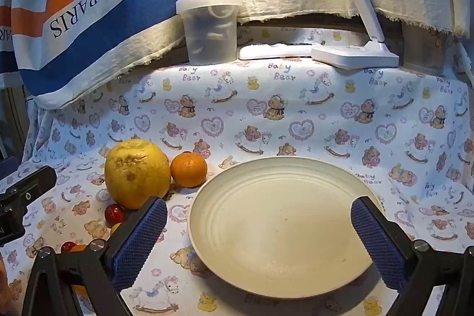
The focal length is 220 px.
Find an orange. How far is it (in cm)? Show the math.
Position in the image: (187, 166)
Opposite edges: (188, 151), (188, 187)
Size in pixels = 187 − 151 = 36 px
Physical size ≈ 4.6 cm
Depth = focal length × physical size / size in pixels = 220 × 4.6 / 36 = 28.1 cm
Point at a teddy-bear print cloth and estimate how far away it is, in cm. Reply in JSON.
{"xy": [407, 131], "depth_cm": 28.3}
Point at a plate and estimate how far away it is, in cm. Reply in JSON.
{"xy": [270, 224], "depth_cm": 21.3}
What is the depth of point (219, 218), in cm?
22.1
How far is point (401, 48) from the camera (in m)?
0.300
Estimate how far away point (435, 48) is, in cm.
24.2
